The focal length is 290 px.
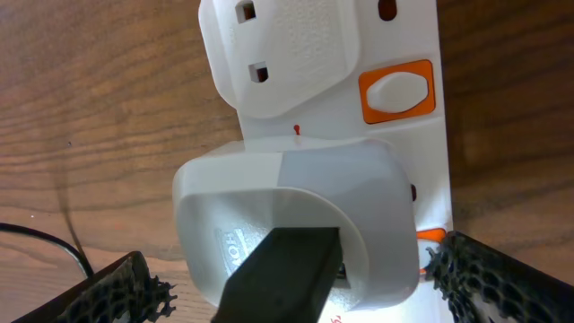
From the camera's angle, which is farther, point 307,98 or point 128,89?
point 128,89

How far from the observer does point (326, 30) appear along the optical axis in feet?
0.28

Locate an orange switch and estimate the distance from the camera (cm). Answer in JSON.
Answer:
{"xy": [397, 91], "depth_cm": 8.6}

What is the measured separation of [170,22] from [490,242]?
0.16 meters

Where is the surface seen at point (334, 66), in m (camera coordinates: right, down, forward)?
(0.015, -0.028, 0.087)

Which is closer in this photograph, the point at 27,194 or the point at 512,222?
the point at 512,222

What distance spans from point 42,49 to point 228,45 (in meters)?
0.13

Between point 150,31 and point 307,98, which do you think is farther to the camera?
point 150,31

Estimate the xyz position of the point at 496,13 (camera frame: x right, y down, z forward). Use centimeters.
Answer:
(6.9, -4.8, 9.3)

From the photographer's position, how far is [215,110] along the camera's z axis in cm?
13.7

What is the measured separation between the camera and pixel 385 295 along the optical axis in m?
0.07

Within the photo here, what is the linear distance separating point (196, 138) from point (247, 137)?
0.159ft

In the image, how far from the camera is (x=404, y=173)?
0.07 meters

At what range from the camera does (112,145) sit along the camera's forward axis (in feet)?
0.54

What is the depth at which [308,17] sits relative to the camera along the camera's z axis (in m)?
0.09

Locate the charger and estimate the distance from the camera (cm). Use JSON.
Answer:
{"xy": [282, 278], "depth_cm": 5.2}

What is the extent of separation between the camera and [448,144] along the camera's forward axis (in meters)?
0.11

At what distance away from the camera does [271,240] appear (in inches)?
2.60

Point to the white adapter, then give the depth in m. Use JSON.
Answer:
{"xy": [296, 215], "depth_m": 0.070}

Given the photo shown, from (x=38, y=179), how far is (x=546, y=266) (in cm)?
28.3
